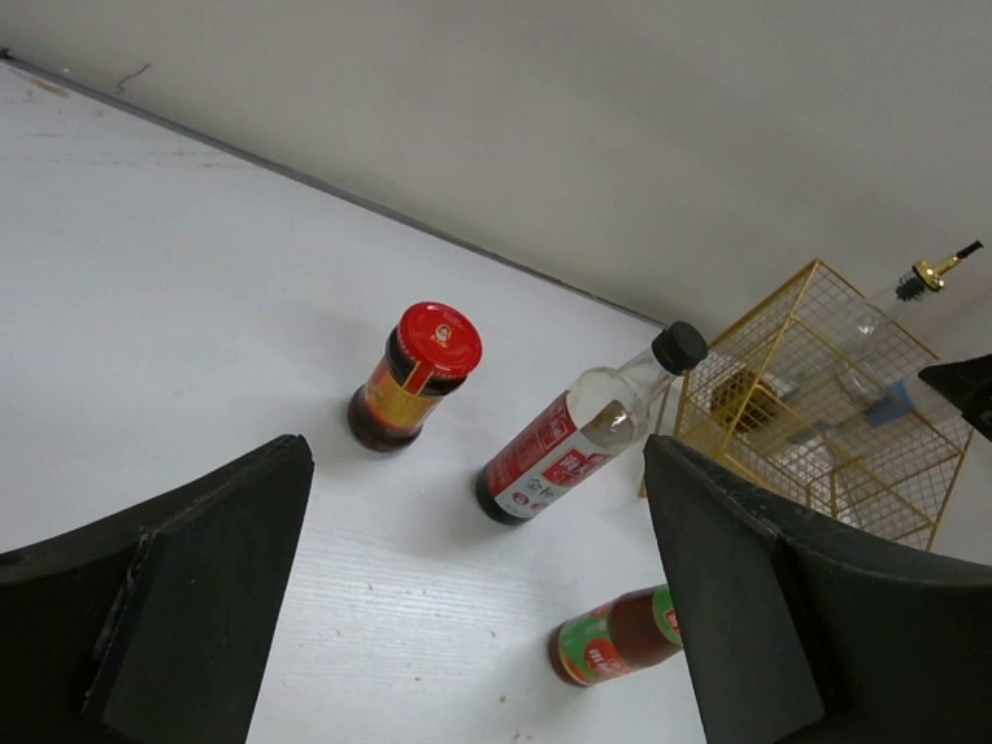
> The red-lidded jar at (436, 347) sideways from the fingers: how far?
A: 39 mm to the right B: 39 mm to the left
B: 39 mm to the left
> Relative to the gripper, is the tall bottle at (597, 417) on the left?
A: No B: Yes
A: No
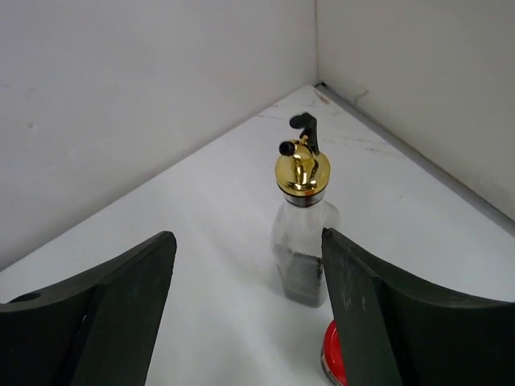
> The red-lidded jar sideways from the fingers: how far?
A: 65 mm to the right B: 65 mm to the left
A: 65 mm to the right
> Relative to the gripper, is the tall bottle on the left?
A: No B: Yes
A: No
